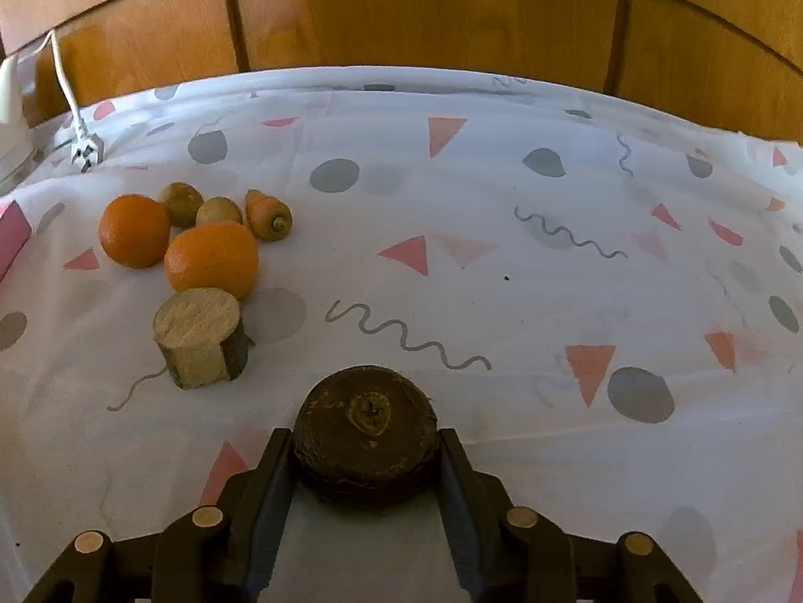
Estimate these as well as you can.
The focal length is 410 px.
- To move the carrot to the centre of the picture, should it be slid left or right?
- Right.
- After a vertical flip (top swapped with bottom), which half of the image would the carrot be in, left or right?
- Left.
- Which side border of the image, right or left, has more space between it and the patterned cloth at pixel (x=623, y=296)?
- Left.
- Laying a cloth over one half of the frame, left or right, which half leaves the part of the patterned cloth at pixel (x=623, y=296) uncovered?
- Left.
